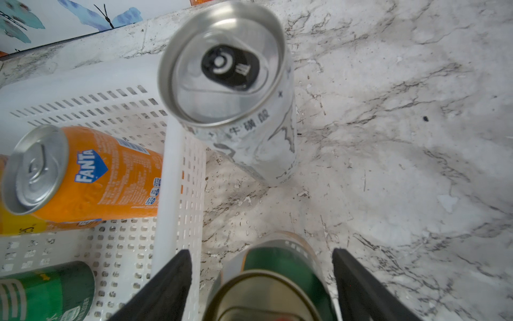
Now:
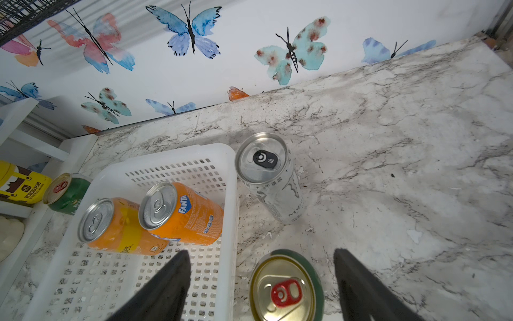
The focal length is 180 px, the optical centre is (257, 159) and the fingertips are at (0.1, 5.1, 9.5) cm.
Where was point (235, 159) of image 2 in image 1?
[162, 71]
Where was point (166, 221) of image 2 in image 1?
[50, 197]
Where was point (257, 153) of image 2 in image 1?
[212, 52]
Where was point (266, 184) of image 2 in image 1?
[231, 128]
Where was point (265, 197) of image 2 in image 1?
[233, 154]
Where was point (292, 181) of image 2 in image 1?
[289, 123]
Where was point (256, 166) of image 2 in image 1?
[208, 84]
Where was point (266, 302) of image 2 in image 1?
out of view
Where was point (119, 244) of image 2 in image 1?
[4, 228]
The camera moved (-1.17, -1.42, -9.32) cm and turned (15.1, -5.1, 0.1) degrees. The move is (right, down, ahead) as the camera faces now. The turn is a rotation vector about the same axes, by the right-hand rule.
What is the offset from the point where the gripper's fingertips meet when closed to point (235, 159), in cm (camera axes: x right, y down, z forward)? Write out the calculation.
Match in image 1: (162, 71)
Lens distortion: small
With the camera's turn undone = (162, 71) rotated by (-15.1, 5.1, -0.1) degrees = (188, 127)
Parallax in x = 188 - 235 = -47 px
Pixels from centre = 188 - 257 = -69 px
Depth = (focal length · move right - pixels from centre · move ahead) / parallax = (180 · (-1.17) - (-69) · (-9.32)) / (-47) = (-210.6 - 643.08) / (-47) = -853.68 / (-47) = 18.2 cm
Right of the camera = (x - centre x) · depth / focal length = (235 - 257) · 18.2 / 180 = -2.2 cm
Down from the camera = (y - centre y) · depth / focal length = (159 - 159) · 18.2 / 180 = 0.0 cm
From the fingertips = (right, down, depth) - fingertips = (-2.2, 0.0, 18.2) - (0.1, 5.1, 9.5) = (-2.3, -5.1, 8.7) cm
Would the fingertips close on that exact spot? no
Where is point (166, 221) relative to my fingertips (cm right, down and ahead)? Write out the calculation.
Match in image 1: (50, 197)
Lens distortion: small
With the camera's turn undone = (50, 197) rotated by (-15.1, 5.1, -0.1) degrees = (68, 245)
Parallax in x = 68 - 166 = -98 px
Pixels from centre = 68 - 257 = -189 px
Depth = (focal length · move right - pixels from centre · move ahead) / parallax = (180 · (-1.17) - (-189) · (-9.32)) / (-98) = (-210.6 - 1761.48) / (-98) = -1972.08 / (-98) = 20.1 cm
Right of the camera ≈ -10.3 cm
Down from the camera ≈ 6.4 cm
From the fingertips = (right, down, depth) - fingertips = (-10.3, 6.4, 20.1) - (0.1, 5.1, 9.5) = (-10.4, 1.3, 10.6) cm
Would the fingertips close on that exact spot? no
